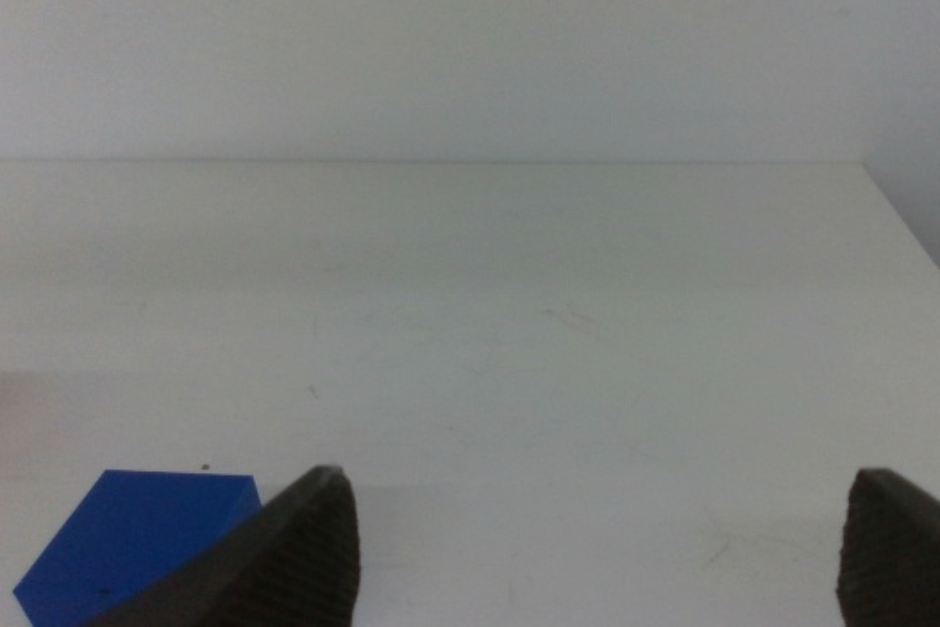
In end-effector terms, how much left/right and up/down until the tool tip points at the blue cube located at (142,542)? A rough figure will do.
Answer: Left 0.13 metres, down 0.08 metres.
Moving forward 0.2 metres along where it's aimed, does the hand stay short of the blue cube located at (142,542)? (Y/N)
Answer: N.
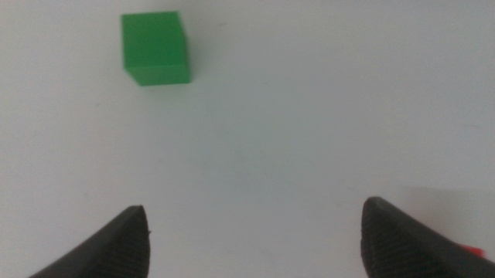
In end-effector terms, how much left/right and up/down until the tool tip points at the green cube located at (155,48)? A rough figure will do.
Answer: Left 0.08 metres, up 0.03 metres.
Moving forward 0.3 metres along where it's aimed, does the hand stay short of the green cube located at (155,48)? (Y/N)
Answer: N.
